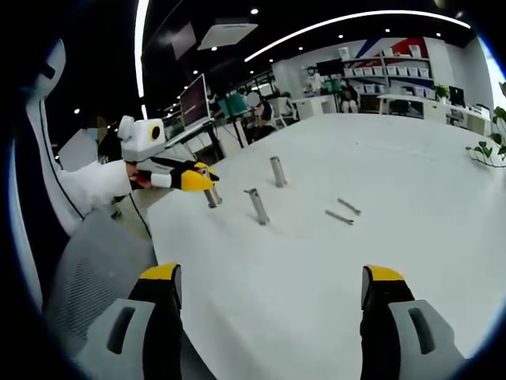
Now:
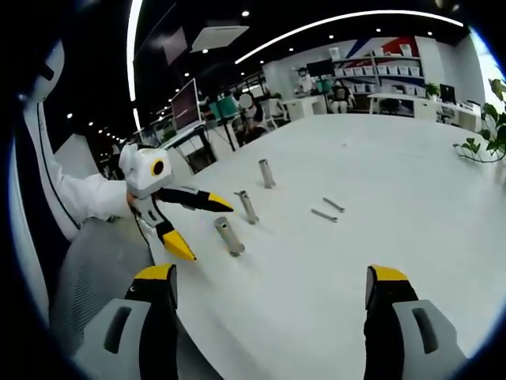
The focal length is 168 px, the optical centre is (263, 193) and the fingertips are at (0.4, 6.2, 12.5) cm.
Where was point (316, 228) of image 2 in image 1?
[330, 230]
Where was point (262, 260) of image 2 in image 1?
[270, 261]
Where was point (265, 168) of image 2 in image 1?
[276, 165]
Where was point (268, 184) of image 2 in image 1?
[279, 182]
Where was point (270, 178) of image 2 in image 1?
[282, 176]
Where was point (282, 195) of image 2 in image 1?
[294, 194]
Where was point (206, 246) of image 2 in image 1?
[213, 245]
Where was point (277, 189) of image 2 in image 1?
[289, 188]
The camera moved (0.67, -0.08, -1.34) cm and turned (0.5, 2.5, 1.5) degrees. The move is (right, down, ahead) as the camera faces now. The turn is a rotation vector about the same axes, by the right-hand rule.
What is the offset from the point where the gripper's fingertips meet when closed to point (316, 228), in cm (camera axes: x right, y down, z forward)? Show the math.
Same point in image 1: (330, 230)
Lens distortion: small
Corrected for the turn = (330, 230) rotated by (-0.5, -2.5, -1.5) degrees = (323, 229)
Disparity in x = 323 - 316 = 7 px, too small to triangulate
Depth ~ 24.1 cm
Right of the camera ~ 7.9 cm
Down from the camera ~ 5.2 cm
Offset = (right, down, depth) - fingertips = (7.9, 5.2, 24.1) - (0.4, 6.2, 12.5) = (7.5, -1.0, 11.6) cm
Between the fingers? no
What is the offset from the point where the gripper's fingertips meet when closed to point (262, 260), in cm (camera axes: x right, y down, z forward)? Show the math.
Same point in image 1: (270, 261)
Lens distortion: small
Corrected for the turn = (270, 261) rotated by (-0.5, -2.5, -1.5) degrees = (264, 263)
Disparity in y = 263 - 260 = 3 px, too small to triangulate
Depth ~ 22.0 cm
Right of the camera ~ -0.2 cm
Down from the camera ~ 9.3 cm
Offset = (right, down, depth) - fingertips = (-0.2, 9.3, 22.0) - (0.4, 6.2, 12.5) = (-0.6, 3.1, 9.5) cm
Between the fingers? no
